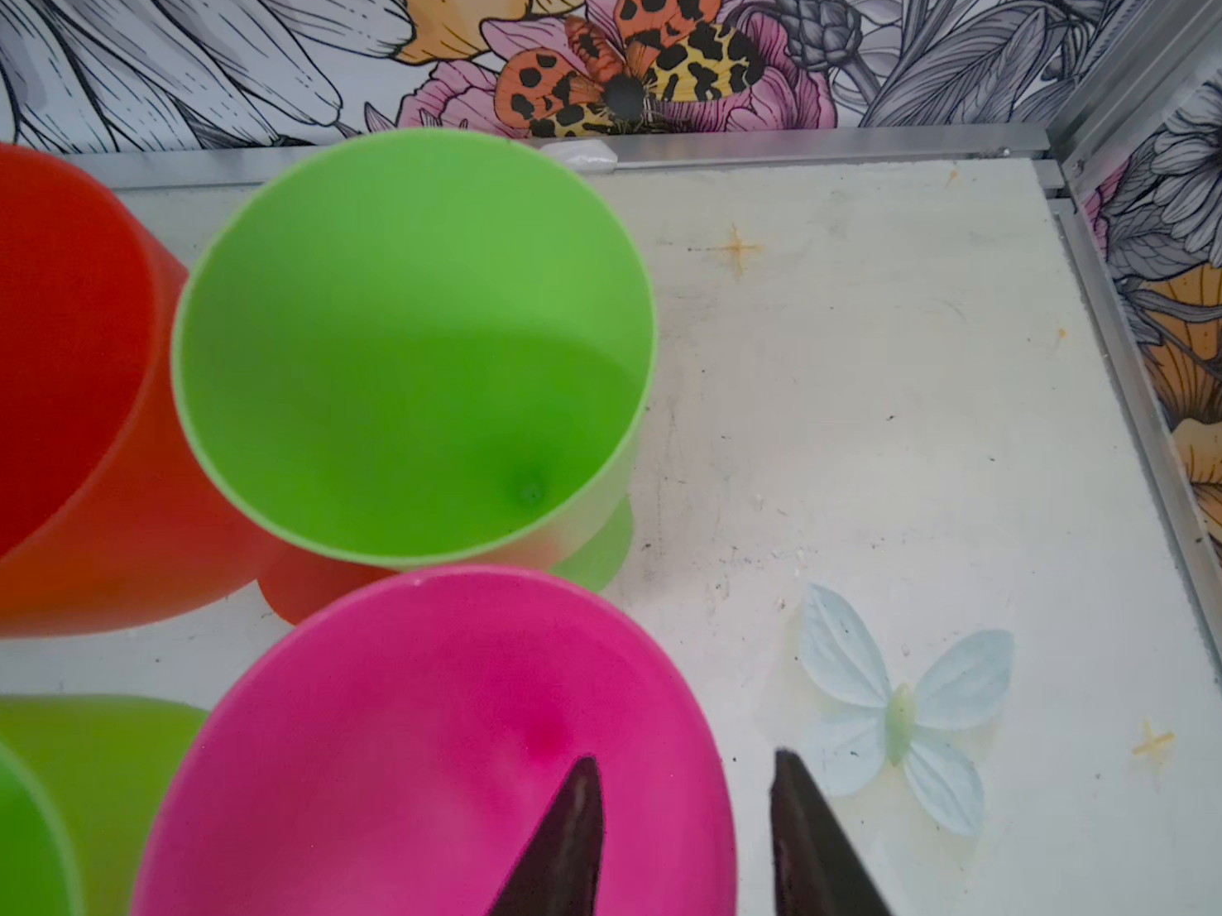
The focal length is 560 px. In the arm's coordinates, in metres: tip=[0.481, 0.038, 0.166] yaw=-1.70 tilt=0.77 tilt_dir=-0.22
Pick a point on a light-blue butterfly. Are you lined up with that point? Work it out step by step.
Light-blue butterfly: at (892, 725)
Going straight down, the gripper lands at: (679, 785)
Gap right in the image ≈ 0.109 m
Gap up in the image ≈ -0.011 m, after correcting for the viewing angle (in raw pixels, the point is above the landing spot)
Image right, in the arm's axes = (cos(yaw), sin(yaw)) = (cos(-1.70), sin(-1.70)) = (-0.129, -0.992)
Image up, in the arm's axes = (-sin(yaw), cos(yaw)) = (0.992, -0.129)
Move = gap right * image right + gap up * image up = 0.109 * (-0.129, -0.992) + (-0.011) * (0.992, -0.129) = (-0.025, -0.107) m
New position = tip + move = (0.481, 0.038) + (-0.025, -0.107) = (0.456, -0.069) m
Distance to move = sqrt((-0.025)^2 + (-0.107)^2) = 0.110 m
Lined up (within 0.02 m)? 0.110 >= 0.02, so no
